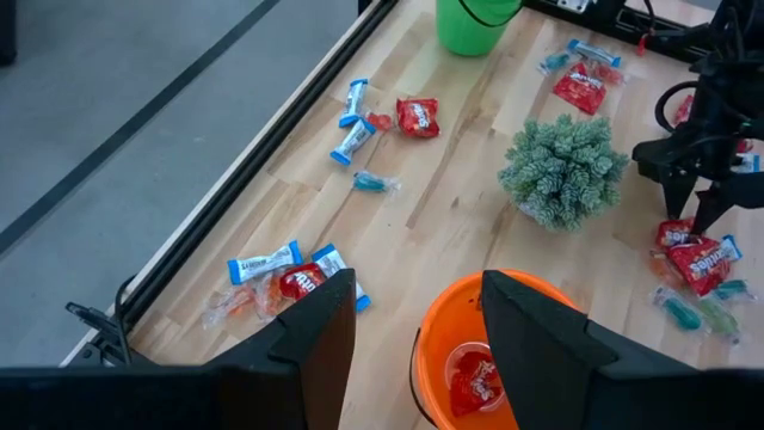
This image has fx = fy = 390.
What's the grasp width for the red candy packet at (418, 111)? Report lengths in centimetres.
5.8 centimetres.
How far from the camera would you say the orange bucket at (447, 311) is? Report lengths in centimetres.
37.9 centimetres.
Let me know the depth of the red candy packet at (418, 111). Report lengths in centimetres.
60.8 centimetres.
